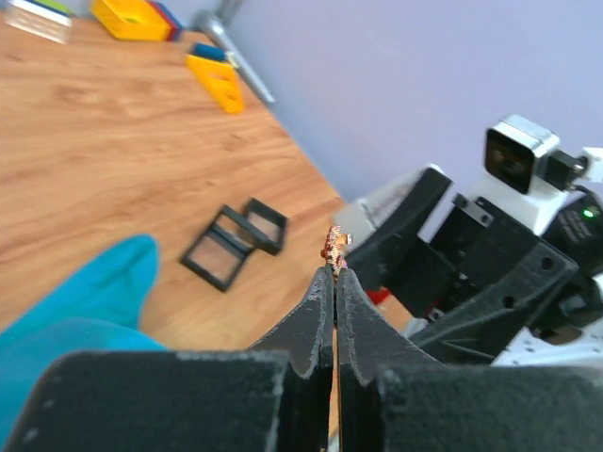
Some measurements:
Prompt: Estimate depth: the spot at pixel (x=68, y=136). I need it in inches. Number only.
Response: 20.7

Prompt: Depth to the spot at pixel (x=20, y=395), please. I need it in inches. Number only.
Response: 11.8

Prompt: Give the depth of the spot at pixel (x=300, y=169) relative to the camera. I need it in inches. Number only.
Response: 30.8

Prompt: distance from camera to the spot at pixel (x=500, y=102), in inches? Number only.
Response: 26.1

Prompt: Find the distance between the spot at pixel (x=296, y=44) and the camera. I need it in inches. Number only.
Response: 32.9

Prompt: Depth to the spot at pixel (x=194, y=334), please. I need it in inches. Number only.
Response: 18.3

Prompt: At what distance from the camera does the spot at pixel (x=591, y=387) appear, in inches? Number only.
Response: 1.2

